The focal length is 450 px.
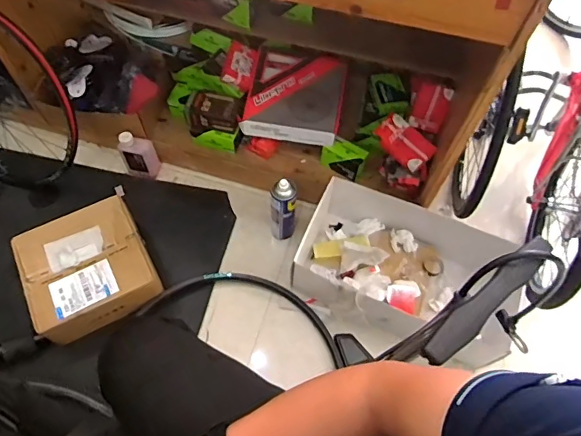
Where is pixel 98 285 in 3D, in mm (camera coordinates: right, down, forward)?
(-456, 160, 1061)

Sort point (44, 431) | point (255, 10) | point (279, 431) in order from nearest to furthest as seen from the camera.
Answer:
point (279, 431), point (44, 431), point (255, 10)

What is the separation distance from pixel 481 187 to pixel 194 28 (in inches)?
36.38

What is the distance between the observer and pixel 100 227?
1.131 m

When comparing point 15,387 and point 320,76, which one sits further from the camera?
point 320,76

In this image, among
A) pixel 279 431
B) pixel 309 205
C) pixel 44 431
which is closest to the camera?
pixel 279 431

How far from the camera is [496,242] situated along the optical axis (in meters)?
1.148

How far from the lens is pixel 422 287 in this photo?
115.0cm

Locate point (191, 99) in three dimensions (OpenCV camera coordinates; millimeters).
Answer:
(-277, -332, 1246)

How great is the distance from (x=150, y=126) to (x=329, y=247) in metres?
0.659

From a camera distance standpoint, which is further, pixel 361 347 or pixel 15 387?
pixel 361 347

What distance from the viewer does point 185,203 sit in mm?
1340

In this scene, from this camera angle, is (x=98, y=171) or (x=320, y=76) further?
(x=98, y=171)

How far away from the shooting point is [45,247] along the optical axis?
3.612ft

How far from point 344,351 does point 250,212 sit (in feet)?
1.549

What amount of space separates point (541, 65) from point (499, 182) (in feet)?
2.491

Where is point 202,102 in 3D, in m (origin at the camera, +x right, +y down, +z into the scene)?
(-0.244, -0.318, 1.223)

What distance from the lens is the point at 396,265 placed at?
121.3cm

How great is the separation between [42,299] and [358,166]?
2.799 ft

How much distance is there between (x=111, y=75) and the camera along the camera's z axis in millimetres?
1310

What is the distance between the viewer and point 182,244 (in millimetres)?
1285

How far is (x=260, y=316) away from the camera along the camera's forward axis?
3.784 ft

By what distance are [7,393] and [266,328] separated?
1.858 ft
